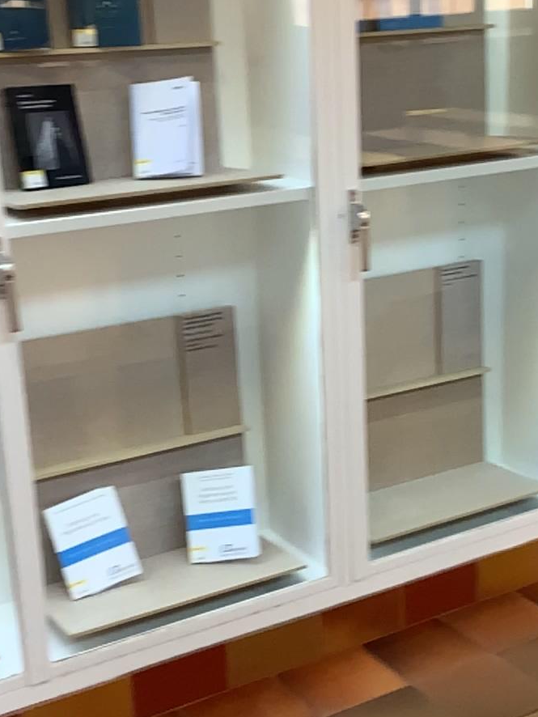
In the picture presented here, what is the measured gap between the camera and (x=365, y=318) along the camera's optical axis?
11.4 feet

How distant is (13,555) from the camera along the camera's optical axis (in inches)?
106

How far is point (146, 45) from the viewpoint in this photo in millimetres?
2957

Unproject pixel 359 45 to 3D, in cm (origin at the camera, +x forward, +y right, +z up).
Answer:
(326, 23, 79)

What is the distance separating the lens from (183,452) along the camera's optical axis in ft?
10.7

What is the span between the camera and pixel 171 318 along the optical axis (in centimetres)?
319

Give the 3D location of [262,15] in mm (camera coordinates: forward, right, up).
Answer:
(3006, -15, 799)

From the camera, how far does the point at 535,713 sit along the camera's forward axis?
2841 millimetres

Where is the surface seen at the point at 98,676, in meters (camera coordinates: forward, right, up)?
(2.87, -0.38, -0.70)

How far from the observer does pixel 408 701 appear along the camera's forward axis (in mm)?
2931

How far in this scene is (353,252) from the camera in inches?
119

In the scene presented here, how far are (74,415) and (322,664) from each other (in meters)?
0.84

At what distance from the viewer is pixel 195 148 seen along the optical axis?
3.03m
